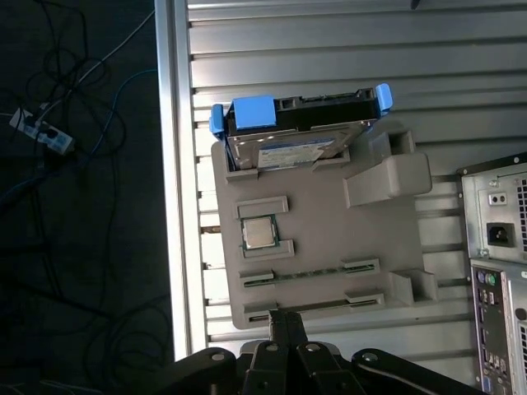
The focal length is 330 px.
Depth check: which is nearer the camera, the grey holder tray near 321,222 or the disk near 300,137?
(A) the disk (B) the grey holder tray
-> A
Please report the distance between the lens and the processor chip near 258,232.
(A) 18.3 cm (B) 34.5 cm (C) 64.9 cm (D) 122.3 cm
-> B
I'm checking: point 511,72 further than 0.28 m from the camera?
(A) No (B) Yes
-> B
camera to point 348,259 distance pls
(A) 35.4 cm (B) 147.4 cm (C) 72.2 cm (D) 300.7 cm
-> A
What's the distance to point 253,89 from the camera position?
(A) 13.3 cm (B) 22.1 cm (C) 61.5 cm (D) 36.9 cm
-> D
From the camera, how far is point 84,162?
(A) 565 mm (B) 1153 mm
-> B
